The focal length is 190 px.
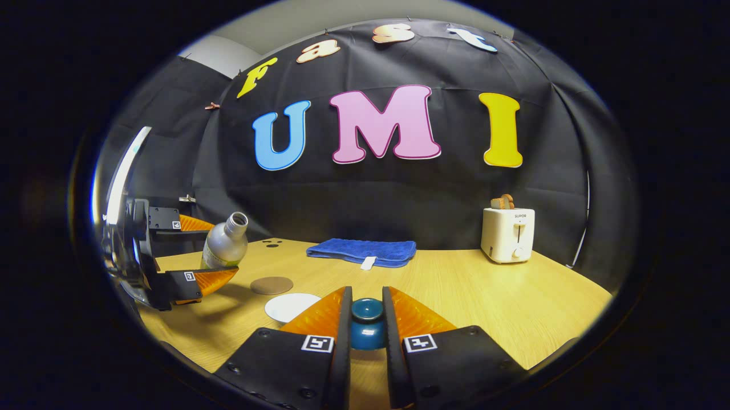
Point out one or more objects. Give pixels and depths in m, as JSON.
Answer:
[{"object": "tabletop", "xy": [485, 296], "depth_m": 0.252}]

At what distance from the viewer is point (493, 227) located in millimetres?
425

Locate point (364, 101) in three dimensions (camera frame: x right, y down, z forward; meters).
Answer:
(-0.008, -0.446, 0.557)

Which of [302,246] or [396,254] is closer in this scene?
[396,254]

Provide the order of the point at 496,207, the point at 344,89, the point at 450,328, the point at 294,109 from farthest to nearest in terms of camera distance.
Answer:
the point at 294,109
the point at 344,89
the point at 496,207
the point at 450,328

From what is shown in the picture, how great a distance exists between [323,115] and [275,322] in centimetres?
74.6

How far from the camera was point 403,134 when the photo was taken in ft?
1.808

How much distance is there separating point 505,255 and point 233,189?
4.168 ft

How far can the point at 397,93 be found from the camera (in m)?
0.515

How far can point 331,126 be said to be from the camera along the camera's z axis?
621 mm

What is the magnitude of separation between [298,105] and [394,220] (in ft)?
2.260

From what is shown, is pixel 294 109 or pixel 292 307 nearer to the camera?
pixel 292 307

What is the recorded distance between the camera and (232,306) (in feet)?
0.751

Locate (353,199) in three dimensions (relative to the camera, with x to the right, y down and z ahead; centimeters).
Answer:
(-4.9, -4.5, 67.3)

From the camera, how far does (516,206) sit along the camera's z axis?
0.481 meters

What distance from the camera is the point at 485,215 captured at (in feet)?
1.664

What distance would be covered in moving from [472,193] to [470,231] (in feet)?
0.505

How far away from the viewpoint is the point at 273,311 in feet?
0.607
